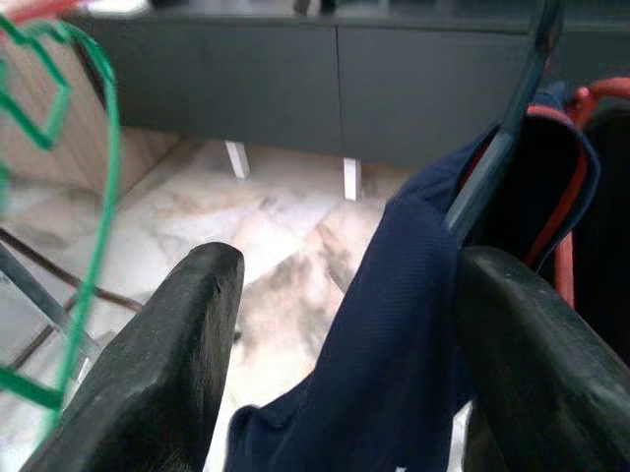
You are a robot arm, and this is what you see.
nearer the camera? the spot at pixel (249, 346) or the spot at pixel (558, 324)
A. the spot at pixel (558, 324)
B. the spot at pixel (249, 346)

A

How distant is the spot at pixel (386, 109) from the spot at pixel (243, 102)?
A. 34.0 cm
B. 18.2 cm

A

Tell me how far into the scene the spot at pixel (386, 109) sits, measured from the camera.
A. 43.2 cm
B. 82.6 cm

B

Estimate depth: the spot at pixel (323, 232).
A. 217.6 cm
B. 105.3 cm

B

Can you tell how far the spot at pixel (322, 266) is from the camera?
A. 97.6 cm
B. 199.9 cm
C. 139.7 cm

A

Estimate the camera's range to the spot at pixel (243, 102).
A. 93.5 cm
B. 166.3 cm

A

